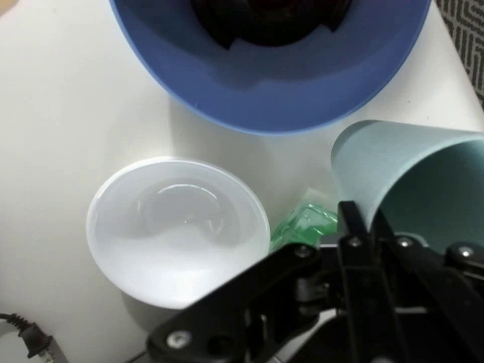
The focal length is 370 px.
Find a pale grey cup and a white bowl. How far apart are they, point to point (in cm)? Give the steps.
Pale grey cup: at (461, 185), depth ≈ 20.4 cm
White bowl: at (179, 227), depth ≈ 31.2 cm
Offset in the image plane ≈ 19.2 cm
Depth offset = 31.2 − 20.4 = 10.8 cm
Straight-line distance = √(offset in the image plane² + depth offset²) = √(19.2² + 10.8²) = 22.0 cm
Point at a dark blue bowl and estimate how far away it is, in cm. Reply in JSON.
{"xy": [282, 89], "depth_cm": 26.3}
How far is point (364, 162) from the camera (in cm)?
18.0
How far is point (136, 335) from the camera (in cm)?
36.0
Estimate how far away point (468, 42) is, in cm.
118.2
